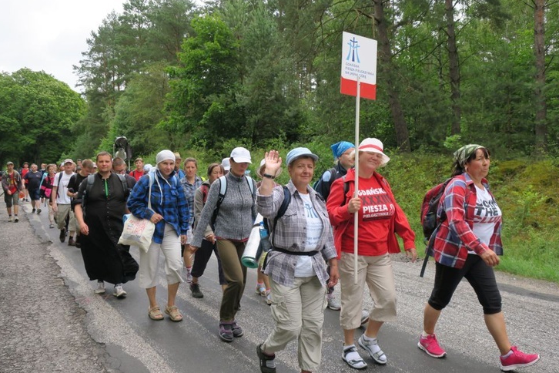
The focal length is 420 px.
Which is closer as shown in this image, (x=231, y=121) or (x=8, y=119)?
(x=231, y=121)

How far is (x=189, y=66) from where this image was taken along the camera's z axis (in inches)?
988

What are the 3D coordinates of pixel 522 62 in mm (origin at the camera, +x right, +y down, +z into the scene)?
(8189, -4164, 14195)

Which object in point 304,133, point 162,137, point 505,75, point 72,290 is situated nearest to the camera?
point 72,290

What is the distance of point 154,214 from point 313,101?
1256cm

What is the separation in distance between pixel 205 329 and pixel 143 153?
33697 mm

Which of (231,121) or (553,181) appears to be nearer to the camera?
(553,181)

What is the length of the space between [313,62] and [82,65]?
4650 cm

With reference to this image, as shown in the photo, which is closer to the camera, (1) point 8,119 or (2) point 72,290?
(2) point 72,290

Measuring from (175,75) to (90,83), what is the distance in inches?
1166

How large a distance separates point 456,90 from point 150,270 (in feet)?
44.7

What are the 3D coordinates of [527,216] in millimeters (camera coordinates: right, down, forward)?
(5635, 693, 9566)

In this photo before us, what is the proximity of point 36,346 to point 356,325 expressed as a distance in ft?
10.4

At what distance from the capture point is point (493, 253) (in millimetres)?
3311

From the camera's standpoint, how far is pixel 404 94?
1510cm

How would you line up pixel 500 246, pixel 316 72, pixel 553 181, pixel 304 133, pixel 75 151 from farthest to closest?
1. pixel 75 151
2. pixel 304 133
3. pixel 316 72
4. pixel 553 181
5. pixel 500 246

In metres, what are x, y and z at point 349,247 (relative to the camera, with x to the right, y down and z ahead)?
(0.63, 0.56, 3.83)

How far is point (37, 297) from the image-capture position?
5.85 meters

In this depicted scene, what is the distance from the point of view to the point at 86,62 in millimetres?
52995

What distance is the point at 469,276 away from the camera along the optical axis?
373 centimetres

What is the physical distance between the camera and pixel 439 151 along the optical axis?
15382 mm

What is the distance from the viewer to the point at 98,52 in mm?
52876

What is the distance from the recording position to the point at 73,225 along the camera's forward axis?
9683 millimetres
